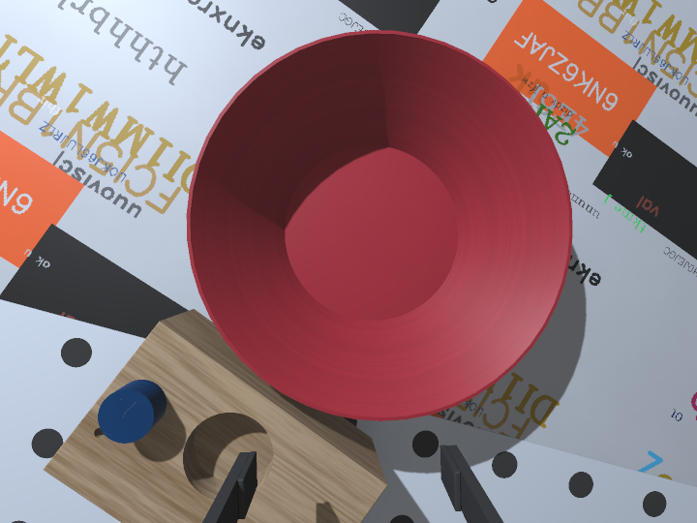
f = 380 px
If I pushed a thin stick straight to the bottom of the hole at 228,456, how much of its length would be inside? 17 mm
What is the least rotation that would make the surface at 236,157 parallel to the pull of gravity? 40 deg
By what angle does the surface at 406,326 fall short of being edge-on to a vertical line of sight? 40 deg
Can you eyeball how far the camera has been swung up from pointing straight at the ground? 5 deg
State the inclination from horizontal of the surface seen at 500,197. 50 deg
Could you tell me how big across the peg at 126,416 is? 23 mm
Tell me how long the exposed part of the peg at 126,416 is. 15 mm
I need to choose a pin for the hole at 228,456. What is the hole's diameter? 43 mm
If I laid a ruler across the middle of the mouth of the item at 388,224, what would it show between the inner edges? 193 mm
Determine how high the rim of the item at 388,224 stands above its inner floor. 49 mm
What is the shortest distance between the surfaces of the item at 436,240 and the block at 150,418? 6 mm
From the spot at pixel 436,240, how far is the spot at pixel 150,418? 182 mm
